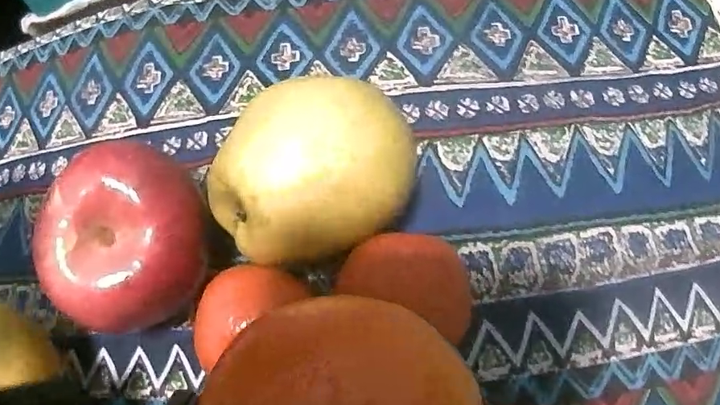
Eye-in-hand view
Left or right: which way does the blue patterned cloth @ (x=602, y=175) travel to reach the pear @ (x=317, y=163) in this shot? left
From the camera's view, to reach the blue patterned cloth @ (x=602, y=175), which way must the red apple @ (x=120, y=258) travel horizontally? right
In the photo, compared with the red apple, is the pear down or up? up
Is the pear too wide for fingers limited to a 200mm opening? Nope
